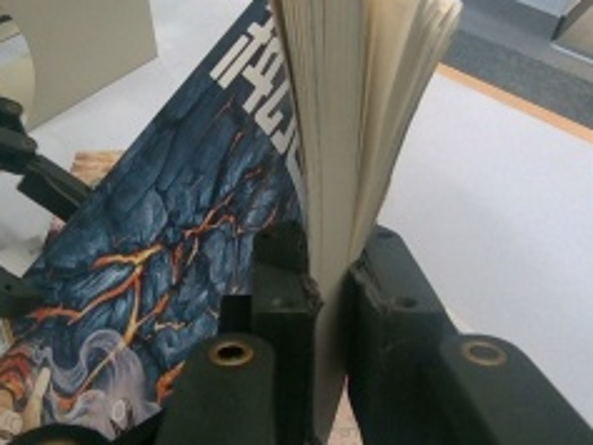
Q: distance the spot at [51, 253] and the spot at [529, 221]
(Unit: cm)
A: 28 cm
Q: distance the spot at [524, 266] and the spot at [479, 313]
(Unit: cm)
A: 5 cm
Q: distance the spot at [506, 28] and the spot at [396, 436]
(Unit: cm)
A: 190 cm
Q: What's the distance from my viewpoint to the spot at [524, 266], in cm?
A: 33 cm
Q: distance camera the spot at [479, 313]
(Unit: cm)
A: 30 cm
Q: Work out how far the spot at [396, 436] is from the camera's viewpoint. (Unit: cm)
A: 8 cm
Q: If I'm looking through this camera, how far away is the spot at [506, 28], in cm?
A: 175 cm
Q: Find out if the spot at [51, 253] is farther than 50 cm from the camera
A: no
